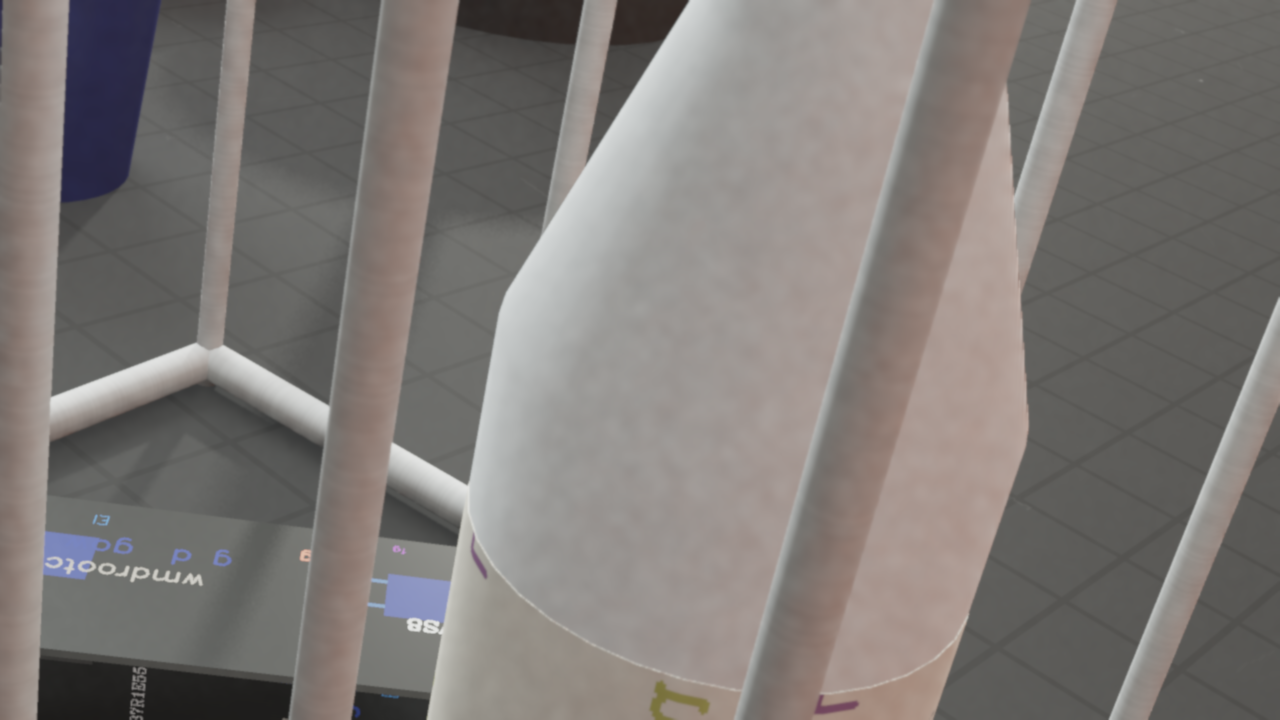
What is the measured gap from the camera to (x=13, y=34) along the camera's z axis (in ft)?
0.56

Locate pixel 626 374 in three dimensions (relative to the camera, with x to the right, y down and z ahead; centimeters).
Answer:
(-0.1, 0.1, 17.7)

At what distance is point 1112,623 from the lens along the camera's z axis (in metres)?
0.42

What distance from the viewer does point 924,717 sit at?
20.4cm

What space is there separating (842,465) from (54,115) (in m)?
0.09

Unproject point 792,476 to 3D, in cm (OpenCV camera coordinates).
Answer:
(1.5, 1.1, 17.4)

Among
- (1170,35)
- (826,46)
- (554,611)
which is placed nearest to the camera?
(826,46)

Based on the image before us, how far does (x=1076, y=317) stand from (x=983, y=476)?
0.41m

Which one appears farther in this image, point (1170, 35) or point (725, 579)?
point (1170, 35)

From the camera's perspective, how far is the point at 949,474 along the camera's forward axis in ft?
0.59

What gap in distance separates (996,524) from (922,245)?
0.264 feet

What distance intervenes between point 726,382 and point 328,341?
0.31m

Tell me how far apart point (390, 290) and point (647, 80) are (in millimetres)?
44

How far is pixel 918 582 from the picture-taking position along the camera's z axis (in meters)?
0.18

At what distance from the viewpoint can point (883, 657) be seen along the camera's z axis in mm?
188

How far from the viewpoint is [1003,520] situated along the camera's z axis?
45.4 cm

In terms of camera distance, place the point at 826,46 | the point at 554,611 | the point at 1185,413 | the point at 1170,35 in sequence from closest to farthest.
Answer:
1. the point at 826,46
2. the point at 554,611
3. the point at 1185,413
4. the point at 1170,35

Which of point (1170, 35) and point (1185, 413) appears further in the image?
point (1170, 35)

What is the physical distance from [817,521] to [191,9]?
0.58 m

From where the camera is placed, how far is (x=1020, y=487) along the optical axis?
47.1 cm

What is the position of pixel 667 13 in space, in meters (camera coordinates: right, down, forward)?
(0.011, -0.142, 0.736)

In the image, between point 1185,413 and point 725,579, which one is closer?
point 725,579

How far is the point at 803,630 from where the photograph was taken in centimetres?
13.8
